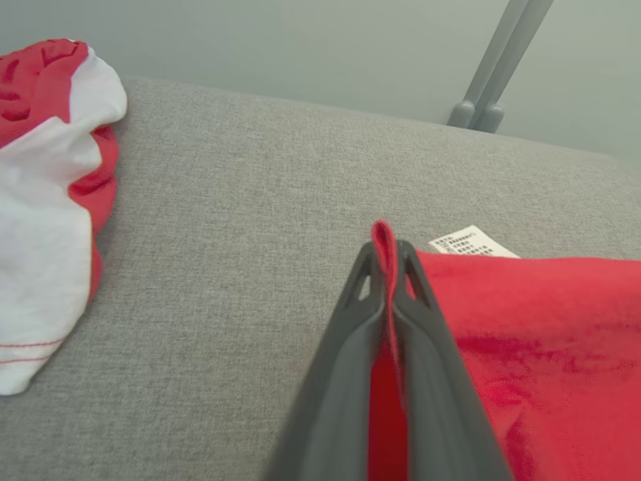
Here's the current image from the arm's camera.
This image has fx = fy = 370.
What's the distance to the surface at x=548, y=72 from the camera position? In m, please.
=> 0.582 meters
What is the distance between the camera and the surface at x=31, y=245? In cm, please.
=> 15.2 centimeters
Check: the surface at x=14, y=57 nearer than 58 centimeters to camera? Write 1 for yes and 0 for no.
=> 1
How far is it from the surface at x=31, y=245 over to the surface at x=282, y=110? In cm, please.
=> 20.0 centimeters
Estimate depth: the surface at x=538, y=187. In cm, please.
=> 27.9 centimeters
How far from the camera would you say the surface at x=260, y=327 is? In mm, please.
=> 173 millimeters
